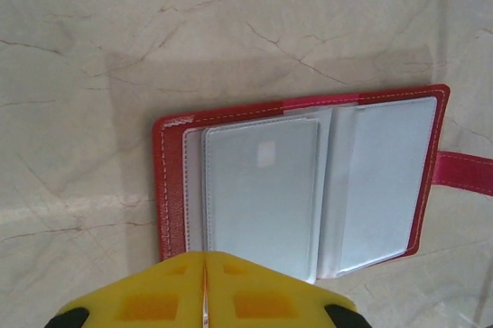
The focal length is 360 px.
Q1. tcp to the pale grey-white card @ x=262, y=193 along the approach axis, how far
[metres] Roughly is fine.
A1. Around 0.06 m forward.

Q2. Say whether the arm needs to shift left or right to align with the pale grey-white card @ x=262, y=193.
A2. Looks like right.

